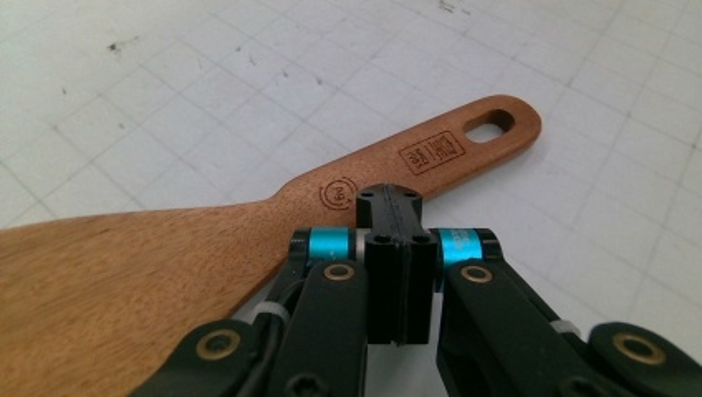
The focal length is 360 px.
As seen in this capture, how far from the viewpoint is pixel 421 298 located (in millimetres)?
75

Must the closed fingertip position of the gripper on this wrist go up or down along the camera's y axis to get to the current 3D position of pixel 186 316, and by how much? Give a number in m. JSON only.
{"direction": "down", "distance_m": 0.022}

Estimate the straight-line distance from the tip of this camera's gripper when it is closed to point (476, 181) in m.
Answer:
0.037

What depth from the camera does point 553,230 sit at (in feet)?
0.379

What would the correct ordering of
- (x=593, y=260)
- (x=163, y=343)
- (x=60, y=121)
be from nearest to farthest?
(x=163, y=343) → (x=593, y=260) → (x=60, y=121)

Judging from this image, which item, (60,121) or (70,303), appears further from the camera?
(60,121)

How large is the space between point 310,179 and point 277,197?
1.1 centimetres

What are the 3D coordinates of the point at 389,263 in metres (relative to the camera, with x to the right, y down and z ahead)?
(0.008, 0.013, 0.074)

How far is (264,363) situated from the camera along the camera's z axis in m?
0.053

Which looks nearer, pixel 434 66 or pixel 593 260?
pixel 593 260

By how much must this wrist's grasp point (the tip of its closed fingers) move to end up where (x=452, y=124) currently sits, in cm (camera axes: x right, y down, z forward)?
(2.6, -3.3, 1.3)

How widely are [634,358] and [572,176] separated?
9.1cm

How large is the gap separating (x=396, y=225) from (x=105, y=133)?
0.117 metres

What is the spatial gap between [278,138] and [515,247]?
3.47 inches

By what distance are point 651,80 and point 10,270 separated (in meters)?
0.228

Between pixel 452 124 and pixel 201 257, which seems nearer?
pixel 201 257

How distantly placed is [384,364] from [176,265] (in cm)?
6.2

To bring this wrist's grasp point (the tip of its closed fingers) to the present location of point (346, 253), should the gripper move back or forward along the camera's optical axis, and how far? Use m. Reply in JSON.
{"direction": "back", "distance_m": 0.037}

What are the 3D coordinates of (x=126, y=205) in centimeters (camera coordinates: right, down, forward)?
(-7.4, 0.3, 11.8)

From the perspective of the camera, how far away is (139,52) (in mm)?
150

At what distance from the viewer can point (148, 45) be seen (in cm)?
15.1

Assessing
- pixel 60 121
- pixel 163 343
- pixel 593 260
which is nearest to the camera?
pixel 163 343

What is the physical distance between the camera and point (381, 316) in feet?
0.251

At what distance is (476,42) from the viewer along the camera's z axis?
0.154m

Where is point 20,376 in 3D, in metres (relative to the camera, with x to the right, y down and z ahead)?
(-0.076, 0.041, 0.082)

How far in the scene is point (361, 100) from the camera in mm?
139

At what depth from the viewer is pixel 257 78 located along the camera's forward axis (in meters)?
0.143
